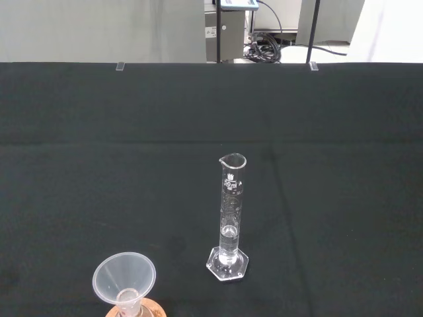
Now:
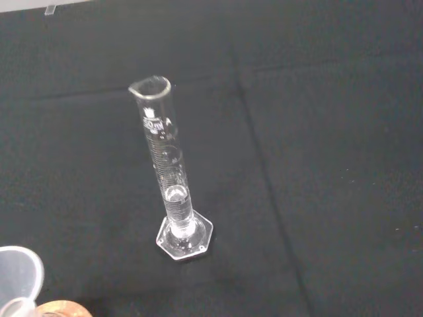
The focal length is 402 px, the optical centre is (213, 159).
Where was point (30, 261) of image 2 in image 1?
[145, 264]
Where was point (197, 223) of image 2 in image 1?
[238, 255]
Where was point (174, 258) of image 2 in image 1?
[219, 279]
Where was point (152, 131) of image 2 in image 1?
[228, 188]
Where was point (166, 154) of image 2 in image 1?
[233, 203]
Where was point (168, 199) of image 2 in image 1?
[224, 234]
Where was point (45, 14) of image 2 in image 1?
[116, 69]
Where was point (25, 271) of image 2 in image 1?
[141, 269]
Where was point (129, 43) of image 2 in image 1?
[186, 104]
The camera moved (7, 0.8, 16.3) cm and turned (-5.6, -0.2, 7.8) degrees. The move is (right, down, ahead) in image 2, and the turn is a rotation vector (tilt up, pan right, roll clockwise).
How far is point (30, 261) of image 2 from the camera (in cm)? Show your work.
In image 1: (145, 264)
Lens distortion: small
Corrected for the turn = (145, 264) rotated by (5.6, 0.2, -7.8) degrees = (160, 231)
Shift in x = 160 − 30 = 130 px
Pixels from centre = 160 − 213 = -53 px
Depth = (focal length × move right − pixels from centre × move ahead) ÷ shift = (402 × 7 − (-53) × 16.3) ÷ 130 = (2814 − (-863.9)) ÷ 130 = 3677.9 ÷ 130 = 28.3 cm
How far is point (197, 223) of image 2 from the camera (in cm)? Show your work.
In image 1: (238, 255)
Lens distortion: small
Corrected for the turn = (238, 255) rotated by (5.6, 0.2, -7.8) degrees = (249, 210)
Shift in x = 249 − 197 = 52 px
Pixels from centre = 249 − 213 = 36 px
Depth = (focal length × move right − pixels from centre × move ahead) ÷ shift = (402 × 7 − 36 × 16.3) ÷ 52 = (2814 − 586.8) ÷ 52 = 2227.2 ÷ 52 = 42.8 cm
